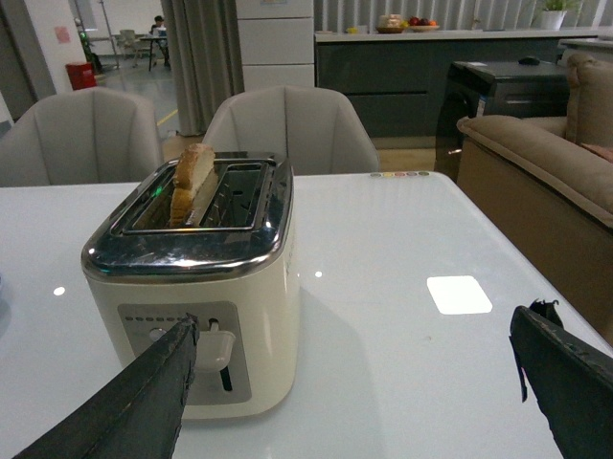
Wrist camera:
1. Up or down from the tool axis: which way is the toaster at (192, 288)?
Down
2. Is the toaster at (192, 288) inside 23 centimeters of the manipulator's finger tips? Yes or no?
Yes
